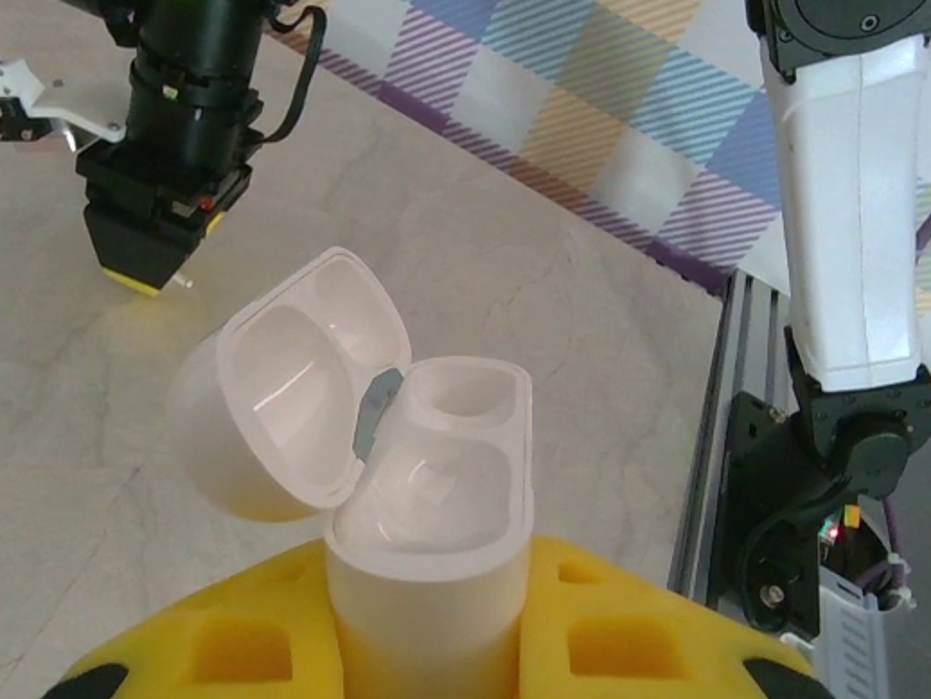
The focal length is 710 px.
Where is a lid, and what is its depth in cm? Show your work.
Pixel: (266, 398)
Endpoints: (240, 313), (356, 482)
Size in pixels = √((356 − 240)² + (482 − 313)²) = 205 px
True size ≈ 2.2 cm
Distance from the camera = focal length × true size ÷ size in pixels = 710 × 2.2 ÷ 205 = 7.6 cm
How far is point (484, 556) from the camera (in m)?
0.064
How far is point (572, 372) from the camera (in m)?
0.528
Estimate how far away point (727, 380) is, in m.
0.591
